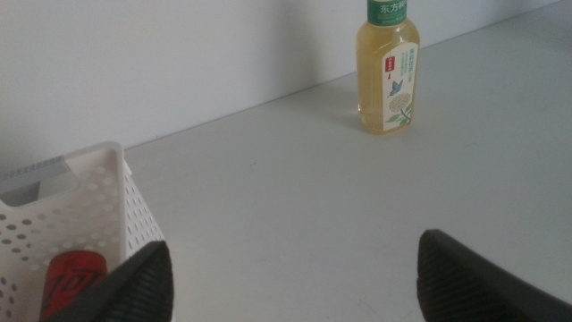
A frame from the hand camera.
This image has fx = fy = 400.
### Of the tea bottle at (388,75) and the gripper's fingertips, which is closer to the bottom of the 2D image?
the gripper's fingertips

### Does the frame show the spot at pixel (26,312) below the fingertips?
yes

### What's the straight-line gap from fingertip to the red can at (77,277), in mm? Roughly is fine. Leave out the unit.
357

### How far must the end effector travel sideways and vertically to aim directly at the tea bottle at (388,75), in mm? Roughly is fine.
right 110, then up 0

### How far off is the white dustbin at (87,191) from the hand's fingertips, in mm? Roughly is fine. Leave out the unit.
351

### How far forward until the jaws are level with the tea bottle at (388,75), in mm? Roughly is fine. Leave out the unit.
353

